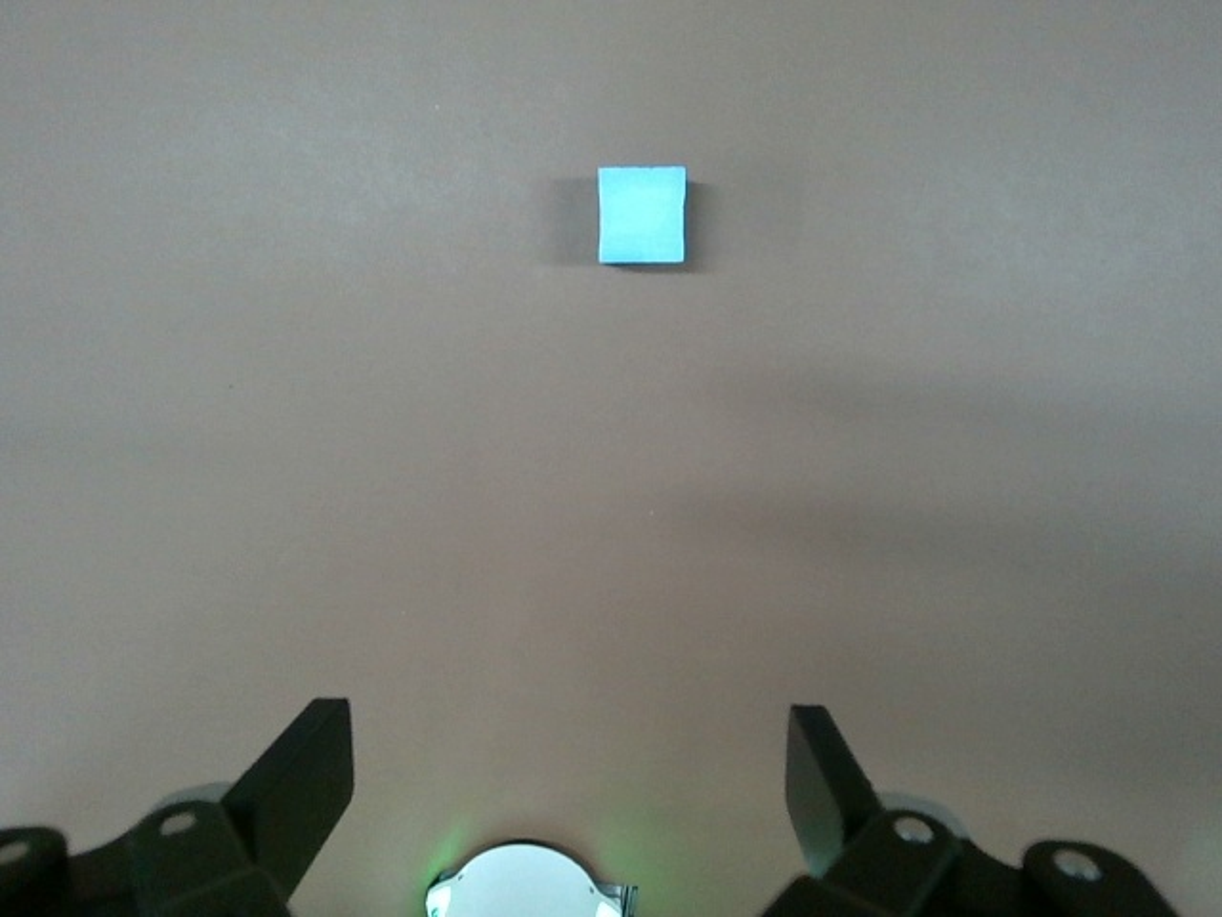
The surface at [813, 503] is zero millimetres above the table.
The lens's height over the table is five hundred seventy-nine millimetres.
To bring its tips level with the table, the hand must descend four hundred thirty-six millimetres.
